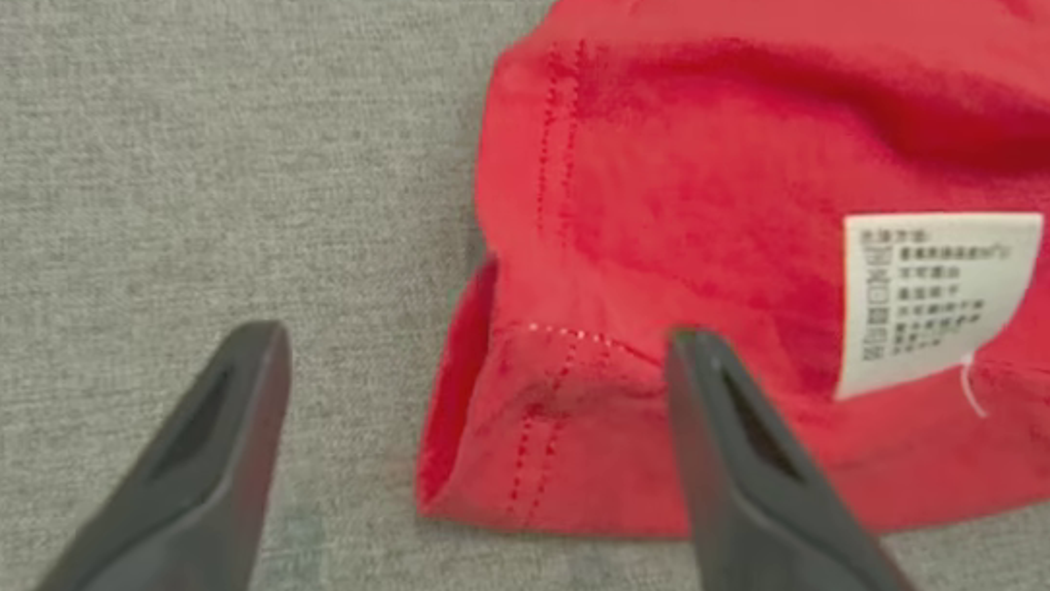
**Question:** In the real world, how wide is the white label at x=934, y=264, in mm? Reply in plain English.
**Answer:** To fit around the white label at x=934, y=264, the fingers should spread 25 mm.

